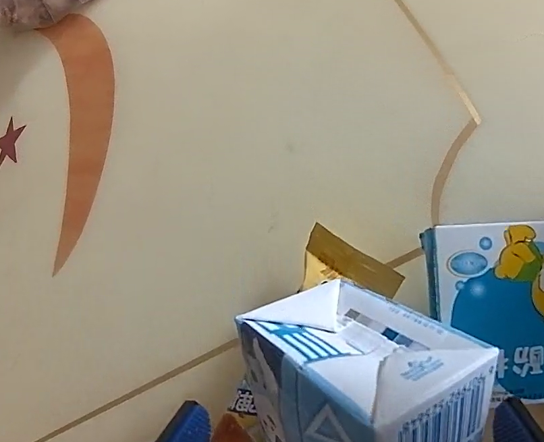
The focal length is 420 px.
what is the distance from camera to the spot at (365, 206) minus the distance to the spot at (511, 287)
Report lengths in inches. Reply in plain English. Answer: Relative to the camera, the spot at (365, 206) is deeper than the spot at (511, 287) by 2.3 inches.
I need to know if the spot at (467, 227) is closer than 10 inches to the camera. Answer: yes
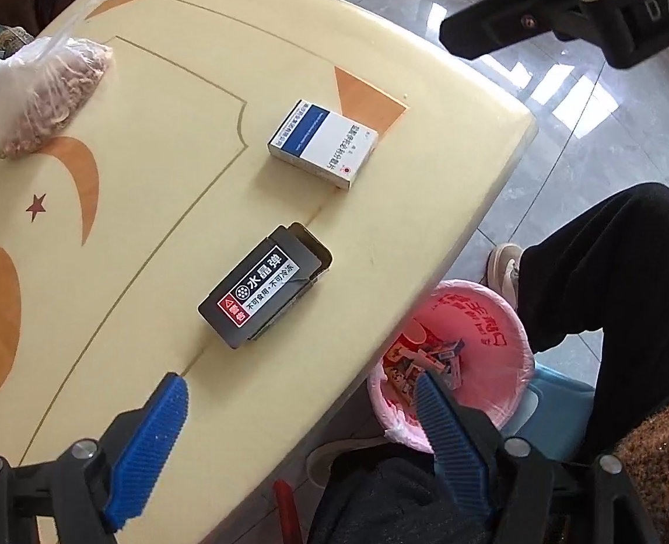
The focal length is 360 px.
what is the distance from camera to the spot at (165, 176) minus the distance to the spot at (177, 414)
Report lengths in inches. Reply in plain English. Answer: Relative to the camera, the spot at (165, 176) is deeper than the spot at (177, 414) by 9.0 inches.
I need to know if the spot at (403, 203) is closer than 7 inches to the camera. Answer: no
